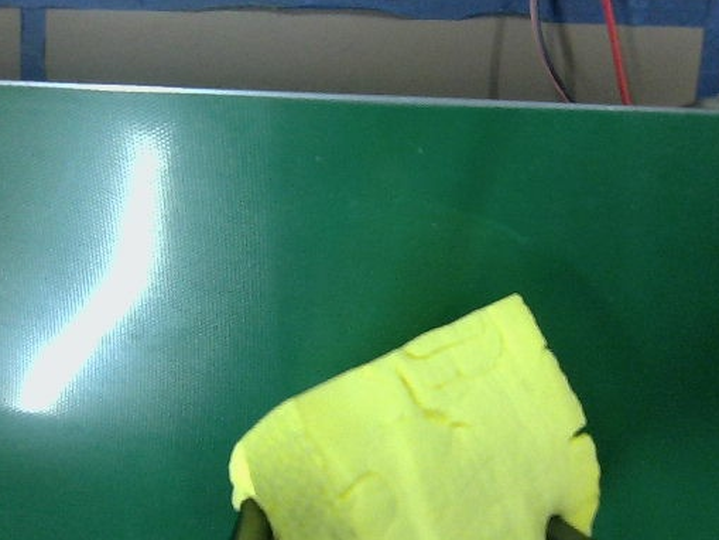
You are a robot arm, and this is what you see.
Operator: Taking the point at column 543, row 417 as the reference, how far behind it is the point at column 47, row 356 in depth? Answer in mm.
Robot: 30 millimetres
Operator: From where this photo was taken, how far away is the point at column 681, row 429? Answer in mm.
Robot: 163 millimetres
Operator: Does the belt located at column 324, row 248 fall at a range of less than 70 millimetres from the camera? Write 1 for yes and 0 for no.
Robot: 0
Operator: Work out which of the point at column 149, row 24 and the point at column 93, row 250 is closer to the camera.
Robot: the point at column 93, row 250
